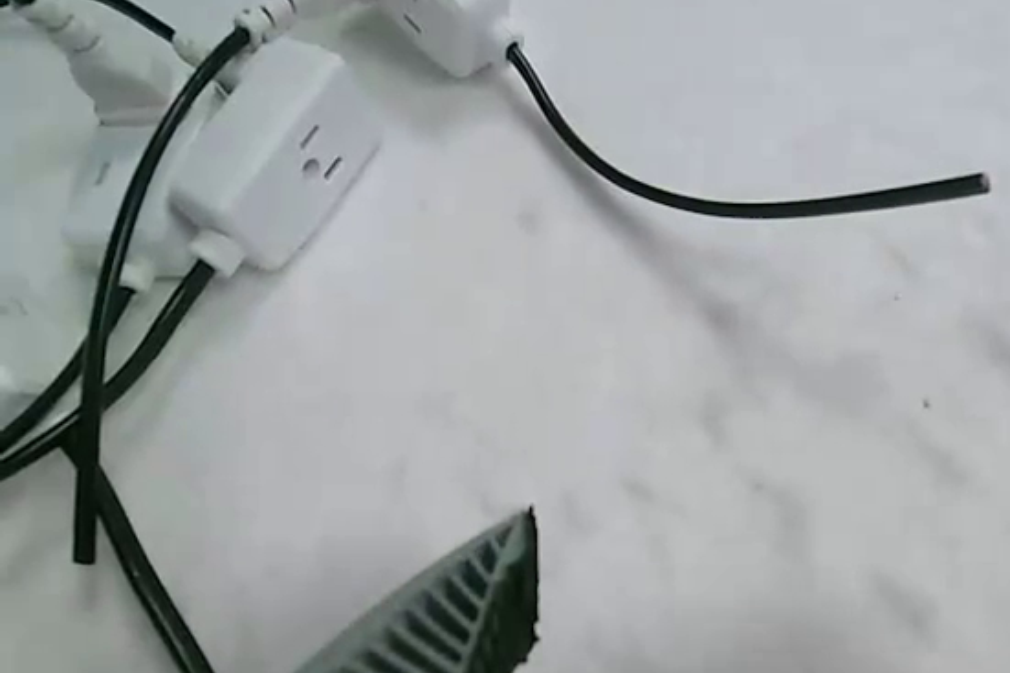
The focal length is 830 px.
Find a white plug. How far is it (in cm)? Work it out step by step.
Position in the image: (296, 132)
Opposite edges: (206, 257), (342, 62)
Apparent size = sqrt((342 - 206)^2 + (257 - 62)^2) = 238 px
Real size: about 5.4 cm
Depth = focal length * real size / apparent size = 830 * 5.4 / 238 = 18.8 cm
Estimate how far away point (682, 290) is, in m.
0.188
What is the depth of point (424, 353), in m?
0.188
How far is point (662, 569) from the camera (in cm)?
16.6
